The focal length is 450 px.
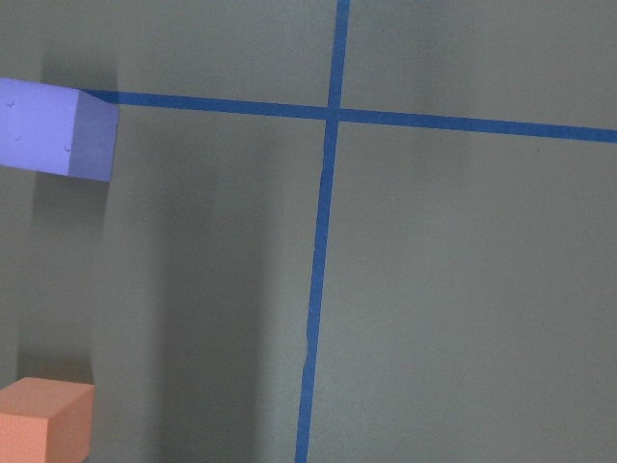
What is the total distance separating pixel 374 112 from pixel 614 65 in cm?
19.2

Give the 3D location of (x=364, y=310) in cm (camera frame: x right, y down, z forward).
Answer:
(4.7, 6.4, 36.3)

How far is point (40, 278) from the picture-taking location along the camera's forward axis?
0.372 meters

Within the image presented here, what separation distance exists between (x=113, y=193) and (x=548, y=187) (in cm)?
35.2

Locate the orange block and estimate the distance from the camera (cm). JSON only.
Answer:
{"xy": [44, 420], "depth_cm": 31.2}

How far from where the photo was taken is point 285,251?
1.194 ft

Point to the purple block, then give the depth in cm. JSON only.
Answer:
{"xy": [52, 127], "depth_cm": 30.7}

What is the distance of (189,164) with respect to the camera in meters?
0.365

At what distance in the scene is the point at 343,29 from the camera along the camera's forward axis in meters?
0.356

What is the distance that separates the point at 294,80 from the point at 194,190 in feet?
0.395

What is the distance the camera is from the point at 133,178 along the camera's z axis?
0.367m

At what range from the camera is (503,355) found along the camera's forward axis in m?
0.361

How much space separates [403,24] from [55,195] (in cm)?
31.5

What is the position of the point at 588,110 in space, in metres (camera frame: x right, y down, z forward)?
(0.222, -0.095, 0.352)

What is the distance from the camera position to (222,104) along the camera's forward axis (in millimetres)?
361

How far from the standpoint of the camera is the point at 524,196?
356mm
